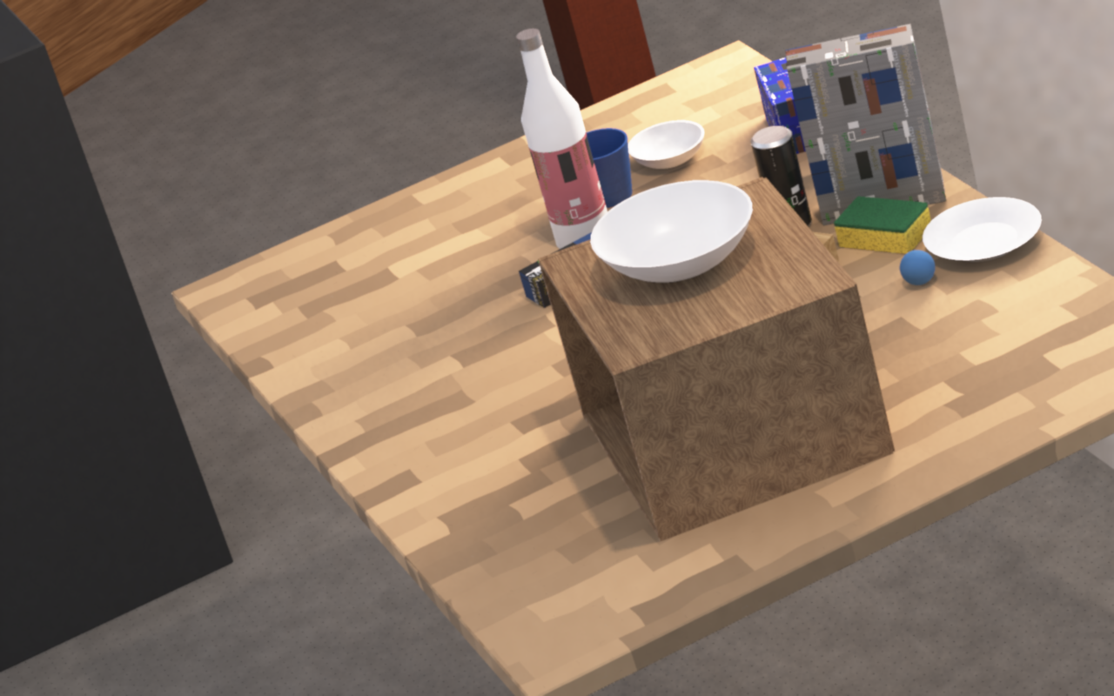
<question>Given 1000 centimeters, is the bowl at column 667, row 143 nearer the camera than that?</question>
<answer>yes</answer>
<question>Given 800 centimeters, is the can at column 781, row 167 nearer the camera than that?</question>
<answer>yes</answer>
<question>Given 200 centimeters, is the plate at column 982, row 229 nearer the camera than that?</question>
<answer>no</answer>
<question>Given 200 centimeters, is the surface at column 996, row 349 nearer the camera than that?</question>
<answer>no</answer>
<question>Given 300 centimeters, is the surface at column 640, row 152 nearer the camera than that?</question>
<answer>no</answer>
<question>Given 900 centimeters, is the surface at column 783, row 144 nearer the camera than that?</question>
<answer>yes</answer>
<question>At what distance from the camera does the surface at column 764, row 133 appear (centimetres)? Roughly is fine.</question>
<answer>about 397 centimeters</answer>
